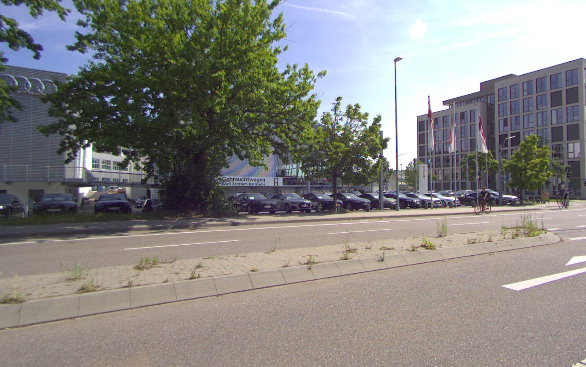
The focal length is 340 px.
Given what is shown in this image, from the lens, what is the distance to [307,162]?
22.2 m

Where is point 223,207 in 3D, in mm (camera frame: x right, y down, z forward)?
(-3713, 1204, 18030)

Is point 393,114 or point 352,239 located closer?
point 352,239

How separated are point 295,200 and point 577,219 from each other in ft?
49.0

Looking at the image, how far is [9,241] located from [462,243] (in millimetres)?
11635

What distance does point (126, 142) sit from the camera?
18114 millimetres

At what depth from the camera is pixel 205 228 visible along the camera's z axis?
40.0 feet

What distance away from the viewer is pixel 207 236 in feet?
32.3

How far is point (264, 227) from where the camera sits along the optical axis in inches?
490

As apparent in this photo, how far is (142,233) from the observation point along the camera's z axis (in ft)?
35.4

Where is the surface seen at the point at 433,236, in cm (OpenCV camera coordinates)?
(334, 121, 790)

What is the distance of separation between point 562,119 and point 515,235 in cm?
7787

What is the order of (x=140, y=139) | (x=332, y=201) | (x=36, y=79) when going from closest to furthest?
(x=140, y=139)
(x=332, y=201)
(x=36, y=79)

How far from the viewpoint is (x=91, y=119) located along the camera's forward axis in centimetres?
1414

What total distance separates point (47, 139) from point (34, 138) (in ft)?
3.03

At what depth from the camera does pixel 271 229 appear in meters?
11.6

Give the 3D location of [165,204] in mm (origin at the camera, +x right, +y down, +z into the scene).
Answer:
(-6945, 1110, 18600)

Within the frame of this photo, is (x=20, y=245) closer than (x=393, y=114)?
Yes

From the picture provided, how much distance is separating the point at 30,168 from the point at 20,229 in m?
22.4

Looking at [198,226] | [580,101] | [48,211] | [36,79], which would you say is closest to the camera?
[198,226]

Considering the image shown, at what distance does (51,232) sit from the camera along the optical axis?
11.5 meters

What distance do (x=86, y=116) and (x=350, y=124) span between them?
14.5 metres
